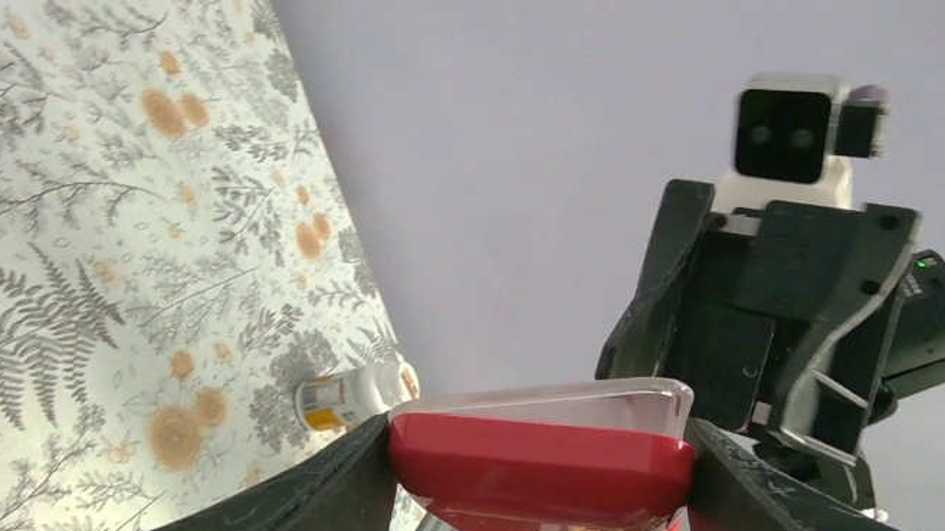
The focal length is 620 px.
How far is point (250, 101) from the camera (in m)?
0.61
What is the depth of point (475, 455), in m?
0.12
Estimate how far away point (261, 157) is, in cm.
60.9
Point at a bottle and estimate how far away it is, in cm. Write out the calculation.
Pixel: (348, 396)
Opposite edges: (297, 411), (417, 380)
Span in the image = √((417 − 297)² + (411 − 380)²) = 124 px
Real span ≈ 11.3 cm
Depth = focal length × real span / span in the image = 620 × 11.3 / 124 = 56.5 cm
